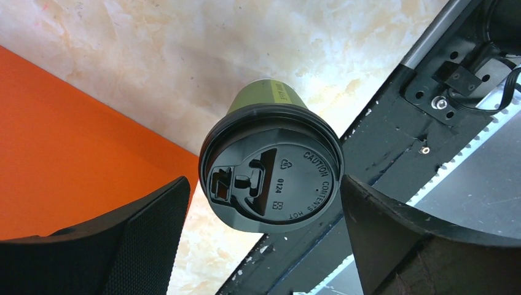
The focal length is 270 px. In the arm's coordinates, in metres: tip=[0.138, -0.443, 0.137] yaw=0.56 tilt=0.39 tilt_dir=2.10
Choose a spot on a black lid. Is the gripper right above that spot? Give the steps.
Black lid: pixel (272, 160)
Where the gripper would land: (264, 182)
Offset right in the picture ≈ 0.004 m
Offset up in the picture ≈ 0.021 m
Picture right, in the arm's axes = (cos(yaw), sin(yaw)) = (cos(0.56), sin(0.56)) = (0.847, 0.531)
Picture up, in the arm's axes = (-sin(yaw), cos(yaw)) = (-0.531, 0.847)
Move = offset right × picture right + offset up × picture up = 0.004 × (0.847, 0.531) + 0.021 × (-0.531, 0.847) = (-0.008, 0.020) m
Goal = tip + move = (0.138, -0.443) + (-0.008, 0.020) = (0.130, -0.423) m
Length of the move = √((-0.008)² + 0.020²) = 0.022 m
Lined up (within 0.02 m)? 0.022 ≥ 0.02, so no
